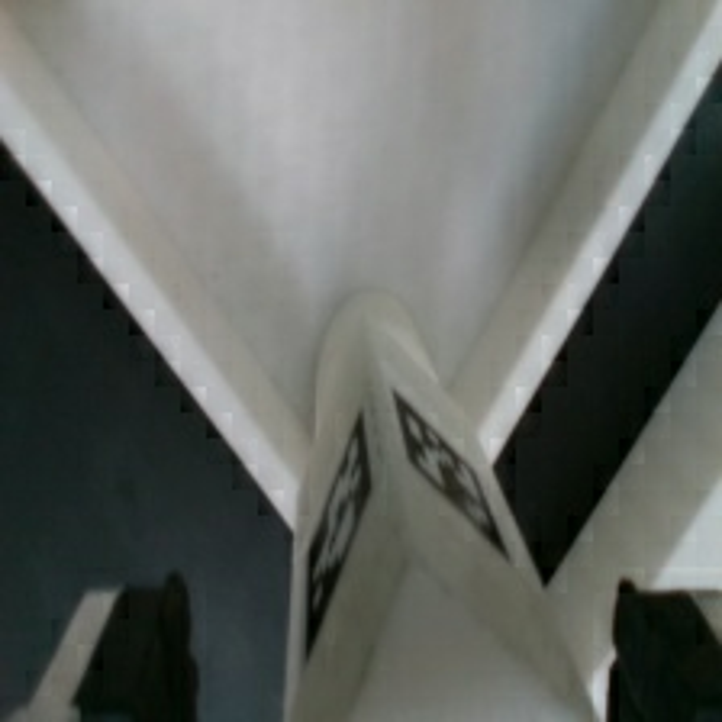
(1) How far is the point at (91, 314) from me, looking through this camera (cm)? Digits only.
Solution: 15
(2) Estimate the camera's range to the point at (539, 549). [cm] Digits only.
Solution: 17
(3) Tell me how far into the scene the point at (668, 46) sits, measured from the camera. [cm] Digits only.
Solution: 13
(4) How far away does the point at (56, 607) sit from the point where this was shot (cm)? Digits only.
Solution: 16
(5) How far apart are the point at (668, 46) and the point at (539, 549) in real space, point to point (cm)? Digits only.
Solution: 9
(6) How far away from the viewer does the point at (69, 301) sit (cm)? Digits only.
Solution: 14
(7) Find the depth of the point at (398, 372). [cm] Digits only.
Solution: 11
